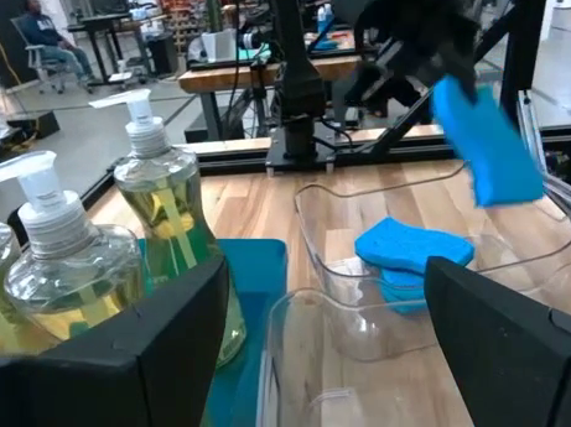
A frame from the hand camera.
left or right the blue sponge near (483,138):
right
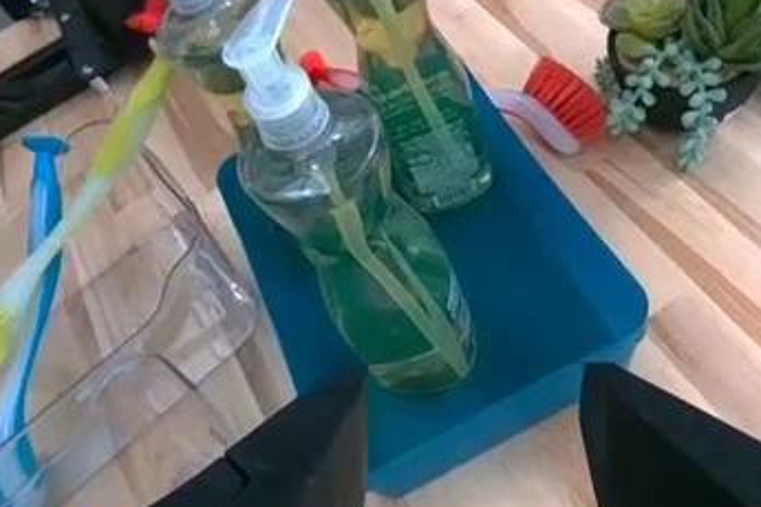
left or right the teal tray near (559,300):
right
